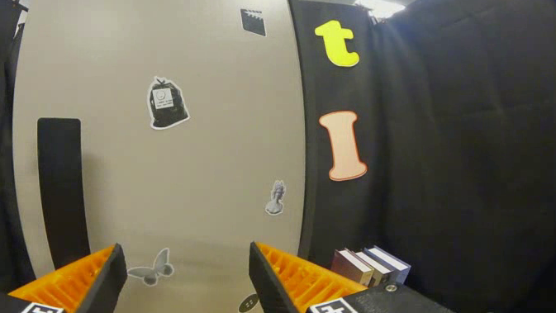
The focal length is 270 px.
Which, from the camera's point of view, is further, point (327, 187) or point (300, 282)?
point (327, 187)

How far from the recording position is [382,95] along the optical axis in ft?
3.51

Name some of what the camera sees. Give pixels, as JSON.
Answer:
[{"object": "white door", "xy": [166, 139]}, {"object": "black handle", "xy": [61, 190]}]

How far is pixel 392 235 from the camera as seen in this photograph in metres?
0.98

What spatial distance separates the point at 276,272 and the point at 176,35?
0.783ft

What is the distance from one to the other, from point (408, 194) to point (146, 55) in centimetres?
103.1

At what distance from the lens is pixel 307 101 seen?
0.38 metres

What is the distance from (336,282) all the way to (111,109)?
0.20 metres

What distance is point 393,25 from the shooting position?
39.90 inches

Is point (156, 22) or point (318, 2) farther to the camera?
point (318, 2)

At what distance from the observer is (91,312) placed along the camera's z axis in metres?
0.07

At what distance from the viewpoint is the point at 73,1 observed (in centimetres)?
13.1

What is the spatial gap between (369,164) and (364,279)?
58.4cm

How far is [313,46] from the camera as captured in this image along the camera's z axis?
1.03 metres

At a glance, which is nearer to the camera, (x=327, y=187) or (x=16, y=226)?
(x=16, y=226)

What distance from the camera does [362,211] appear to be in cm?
100.6

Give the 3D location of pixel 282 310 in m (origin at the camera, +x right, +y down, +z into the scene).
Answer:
(0.008, 0.073, 0.096)

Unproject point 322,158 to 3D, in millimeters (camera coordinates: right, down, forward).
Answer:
(167, 9, 980)
